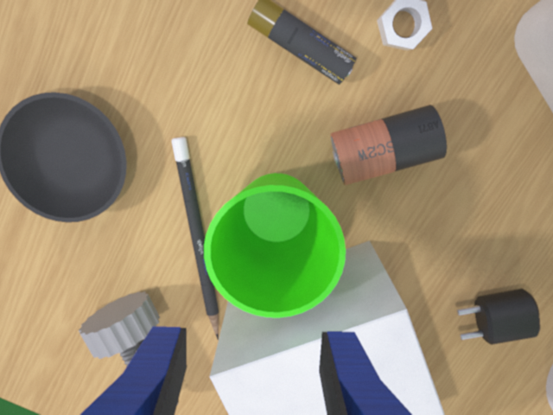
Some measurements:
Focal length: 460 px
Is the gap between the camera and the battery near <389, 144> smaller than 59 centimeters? Yes
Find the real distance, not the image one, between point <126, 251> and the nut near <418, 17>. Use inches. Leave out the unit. 9.3
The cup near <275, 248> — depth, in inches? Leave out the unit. 11.7
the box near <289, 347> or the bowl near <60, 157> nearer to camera box
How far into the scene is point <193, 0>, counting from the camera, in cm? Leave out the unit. 27.1
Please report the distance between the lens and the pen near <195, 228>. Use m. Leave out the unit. 0.300
